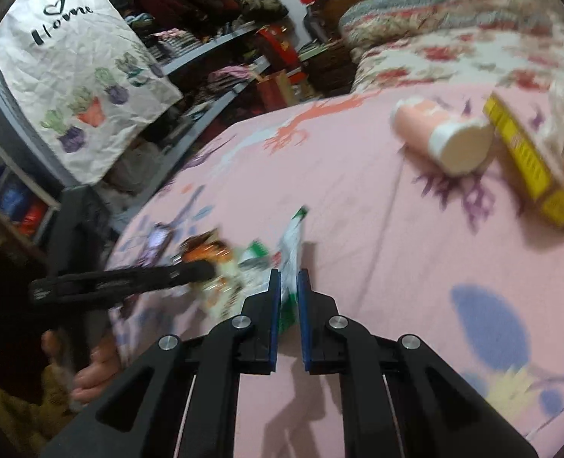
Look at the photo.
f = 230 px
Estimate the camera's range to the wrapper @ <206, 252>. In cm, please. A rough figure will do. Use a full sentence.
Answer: The estimated depth of the wrapper @ <206, 252> from the camera is 22 cm.
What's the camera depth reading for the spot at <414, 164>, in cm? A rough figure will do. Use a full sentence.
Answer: The spot at <414, 164> sits 19 cm from the camera.
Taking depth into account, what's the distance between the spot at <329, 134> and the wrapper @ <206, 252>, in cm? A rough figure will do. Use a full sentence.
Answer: The distance from the spot at <329, 134> to the wrapper @ <206, 252> is 23 cm.
